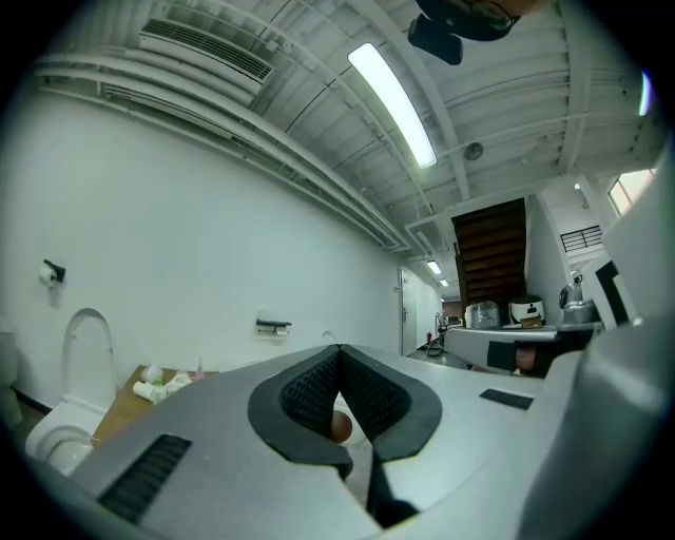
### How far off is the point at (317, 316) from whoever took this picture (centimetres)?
178

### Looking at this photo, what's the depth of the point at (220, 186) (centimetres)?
118

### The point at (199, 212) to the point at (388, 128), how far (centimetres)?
198

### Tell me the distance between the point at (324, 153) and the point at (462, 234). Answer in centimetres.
279

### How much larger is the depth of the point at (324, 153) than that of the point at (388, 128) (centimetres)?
37

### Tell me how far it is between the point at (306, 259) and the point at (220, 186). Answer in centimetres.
115

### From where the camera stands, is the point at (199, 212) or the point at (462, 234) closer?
point at (199, 212)

